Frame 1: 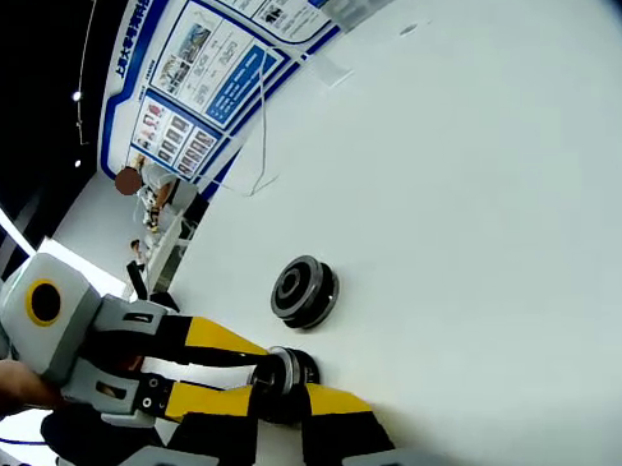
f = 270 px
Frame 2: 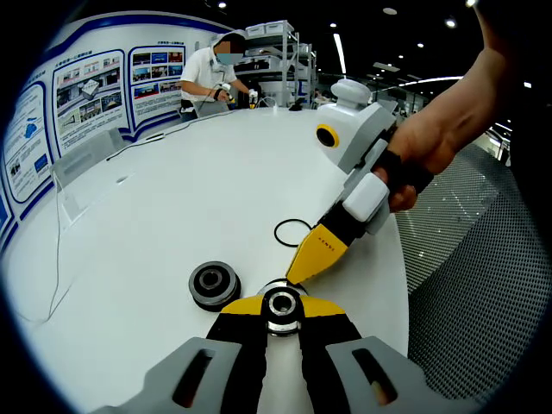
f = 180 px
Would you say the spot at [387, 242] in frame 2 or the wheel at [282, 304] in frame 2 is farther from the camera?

The spot at [387, 242] in frame 2 lies farther out.

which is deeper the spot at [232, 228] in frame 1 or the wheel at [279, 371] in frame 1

The spot at [232, 228] in frame 1 is more distant.

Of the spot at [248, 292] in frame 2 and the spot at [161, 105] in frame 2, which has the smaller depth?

The spot at [248, 292] in frame 2 is closest.

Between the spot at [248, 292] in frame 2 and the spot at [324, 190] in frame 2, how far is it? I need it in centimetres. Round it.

Looks like 20 cm.

